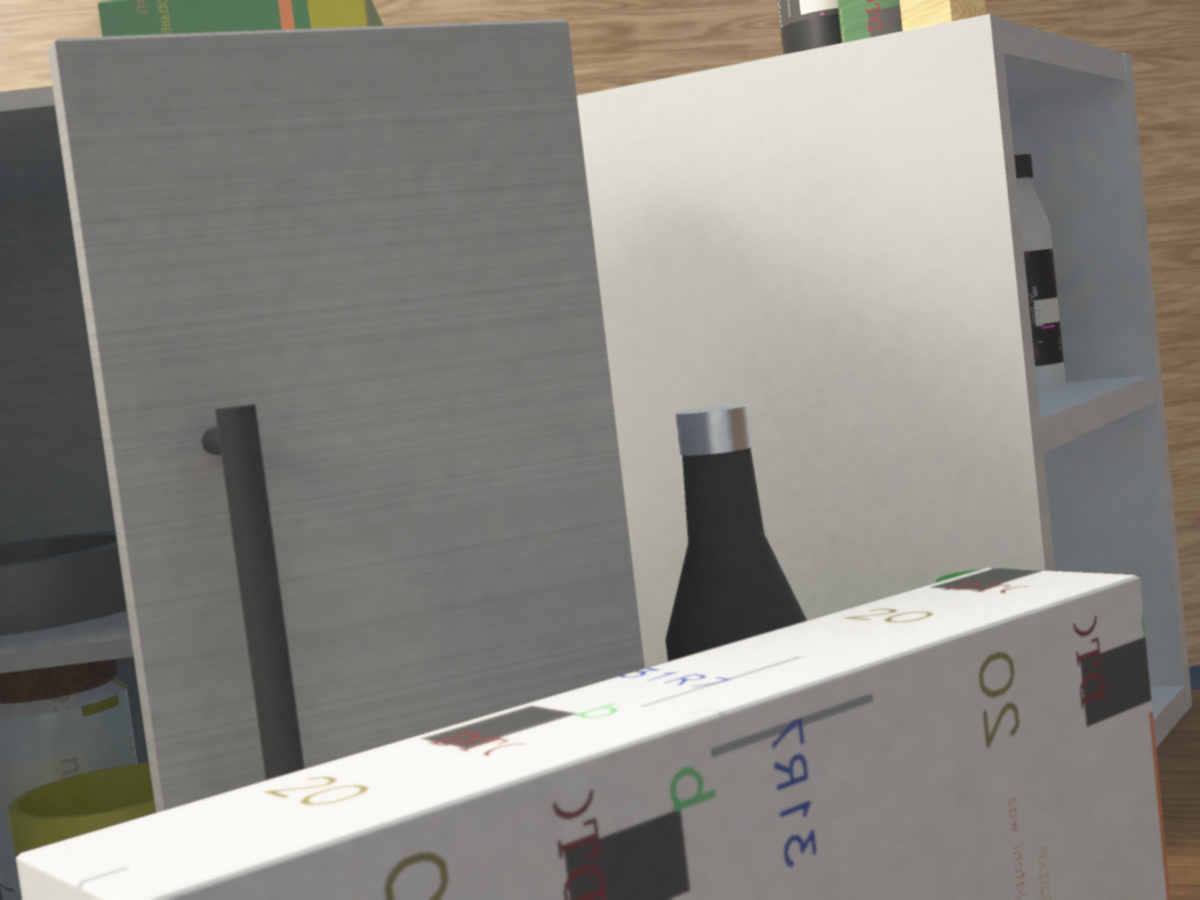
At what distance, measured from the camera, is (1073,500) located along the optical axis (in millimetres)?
1033

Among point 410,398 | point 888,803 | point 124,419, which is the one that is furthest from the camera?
point 410,398

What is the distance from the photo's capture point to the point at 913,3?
855mm

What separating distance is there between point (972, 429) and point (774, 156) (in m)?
0.164

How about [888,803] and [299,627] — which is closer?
[888,803]

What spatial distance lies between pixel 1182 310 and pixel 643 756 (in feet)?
13.662

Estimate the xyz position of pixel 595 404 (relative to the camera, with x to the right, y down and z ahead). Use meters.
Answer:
(-0.001, -0.015, 0.547)

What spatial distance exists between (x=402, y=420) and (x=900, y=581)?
37.8cm

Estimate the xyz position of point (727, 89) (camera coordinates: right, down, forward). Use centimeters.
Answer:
(6.3, -17.7, 84.1)

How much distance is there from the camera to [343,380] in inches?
20.13

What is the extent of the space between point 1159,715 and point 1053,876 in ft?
1.821

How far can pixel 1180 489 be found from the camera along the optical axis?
4266 millimetres

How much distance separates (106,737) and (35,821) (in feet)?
0.370

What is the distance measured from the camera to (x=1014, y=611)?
440 millimetres

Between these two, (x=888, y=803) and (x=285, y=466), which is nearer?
(x=888, y=803)

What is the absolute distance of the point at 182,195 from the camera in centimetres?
49.0

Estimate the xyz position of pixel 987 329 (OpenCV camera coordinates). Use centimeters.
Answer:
(17.9, -5.6, 79.0)

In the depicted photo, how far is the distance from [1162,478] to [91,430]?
60.4cm

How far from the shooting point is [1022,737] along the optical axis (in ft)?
1.428

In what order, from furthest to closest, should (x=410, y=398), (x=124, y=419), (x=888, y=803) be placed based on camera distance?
(x=410, y=398)
(x=124, y=419)
(x=888, y=803)

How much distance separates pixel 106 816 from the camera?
0.608 m

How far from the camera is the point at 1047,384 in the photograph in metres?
0.964
